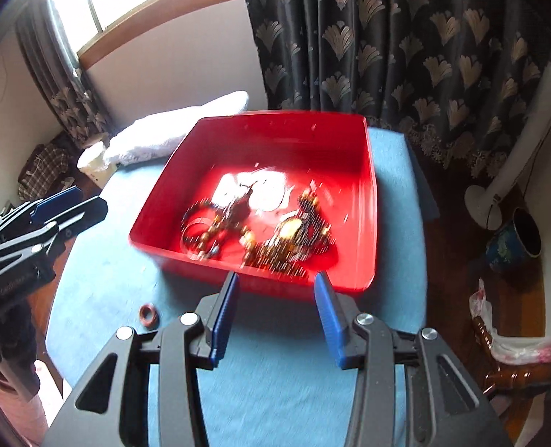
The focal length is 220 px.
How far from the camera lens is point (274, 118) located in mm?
294

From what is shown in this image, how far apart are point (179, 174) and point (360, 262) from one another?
10.17 inches

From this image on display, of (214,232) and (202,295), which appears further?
(214,232)

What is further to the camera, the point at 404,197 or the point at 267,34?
the point at 267,34

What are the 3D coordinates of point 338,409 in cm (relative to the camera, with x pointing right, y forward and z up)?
(6.0, 15.2, -17.9)

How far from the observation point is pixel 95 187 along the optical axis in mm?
1250

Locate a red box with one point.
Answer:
(367, 211)

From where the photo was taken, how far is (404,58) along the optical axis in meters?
0.504

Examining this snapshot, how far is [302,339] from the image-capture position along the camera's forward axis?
0.198 meters

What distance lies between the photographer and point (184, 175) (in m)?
0.297

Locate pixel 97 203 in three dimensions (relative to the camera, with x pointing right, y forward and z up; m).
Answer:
(-0.125, 0.119, 0.014)

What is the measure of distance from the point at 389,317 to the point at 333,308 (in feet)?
0.509

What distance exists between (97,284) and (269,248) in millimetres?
280

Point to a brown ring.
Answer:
(149,314)

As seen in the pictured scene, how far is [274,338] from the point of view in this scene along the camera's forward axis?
0.202 meters

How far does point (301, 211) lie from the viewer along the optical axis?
0.264 m

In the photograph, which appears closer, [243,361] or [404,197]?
[243,361]

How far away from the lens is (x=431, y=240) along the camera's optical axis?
2.445 ft

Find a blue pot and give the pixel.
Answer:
(516,240)

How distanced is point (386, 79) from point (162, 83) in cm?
113.2
